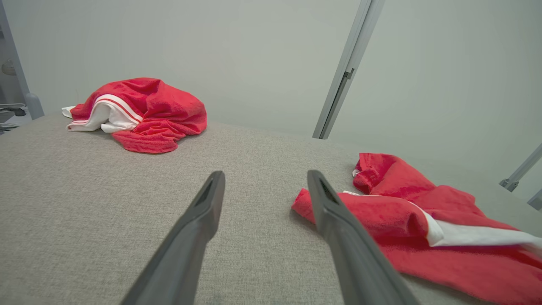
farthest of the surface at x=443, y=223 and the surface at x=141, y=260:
the surface at x=443, y=223
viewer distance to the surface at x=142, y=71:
636 mm
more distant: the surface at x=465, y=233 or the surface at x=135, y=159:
the surface at x=135, y=159
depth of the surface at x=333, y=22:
603 mm
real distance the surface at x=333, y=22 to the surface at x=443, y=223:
614 mm
